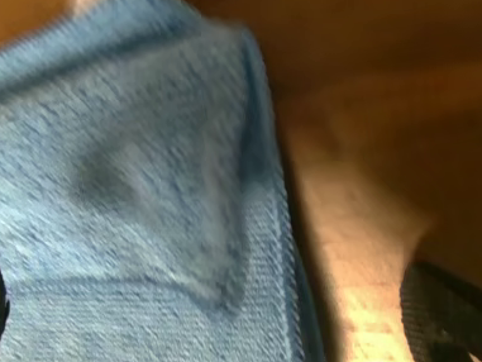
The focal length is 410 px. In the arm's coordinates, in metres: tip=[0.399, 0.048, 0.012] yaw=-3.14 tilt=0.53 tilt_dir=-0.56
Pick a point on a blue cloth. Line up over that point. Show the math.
Blue cloth: pixel (76, 166)
Going straight down, the gripper lands at: (229, 260)
Gap right in the image ≈ -0.051 m
Gap up in the image ≈ 0.022 m
Image right, in the arm's axes = (cos(yaw), sin(yaw)) = (cos(-3.14), sin(-3.14)) = (-1.000, -0.002)
Image up, in the arm's axes = (-sin(yaw), cos(yaw)) = (0.002, -1.000)
Move = gap right · image right + gap up · image up = -0.051 · (-1.000, -0.002) + 0.022 · (0.002, -1.000) = (0.051, -0.022) m
Goal = tip + move = (0.399, 0.048) + (0.051, -0.022) = (0.450, 0.026) m
Distance to move = √(0.051² + (-0.022)²) = 0.056 m
Already lined up (within 0.02 m)? 0.056 ≥ 0.02, so no
